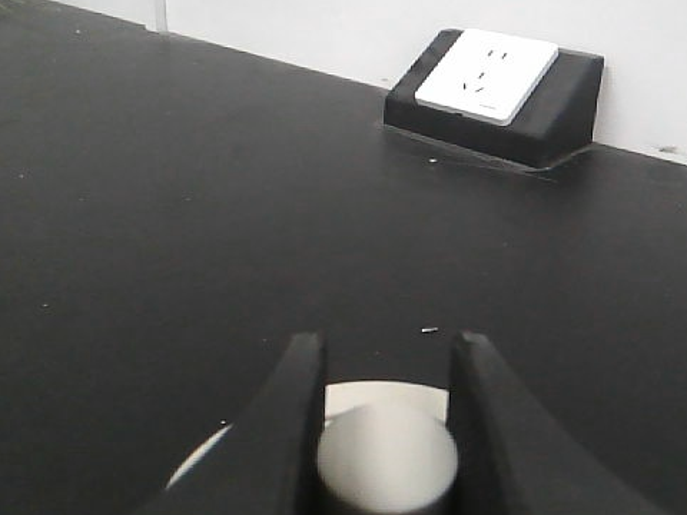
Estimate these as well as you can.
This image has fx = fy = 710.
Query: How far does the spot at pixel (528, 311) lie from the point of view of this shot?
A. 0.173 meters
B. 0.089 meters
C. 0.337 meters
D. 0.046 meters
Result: C
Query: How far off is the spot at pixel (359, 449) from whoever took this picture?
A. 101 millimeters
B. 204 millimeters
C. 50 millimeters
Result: A
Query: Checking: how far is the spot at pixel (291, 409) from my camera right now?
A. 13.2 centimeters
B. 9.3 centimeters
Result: B
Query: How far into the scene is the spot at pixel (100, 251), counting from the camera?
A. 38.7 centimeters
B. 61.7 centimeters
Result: A
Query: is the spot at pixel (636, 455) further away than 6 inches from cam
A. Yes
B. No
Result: A
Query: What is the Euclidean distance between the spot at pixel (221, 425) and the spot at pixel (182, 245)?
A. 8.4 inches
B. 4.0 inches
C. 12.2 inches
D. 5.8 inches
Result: D
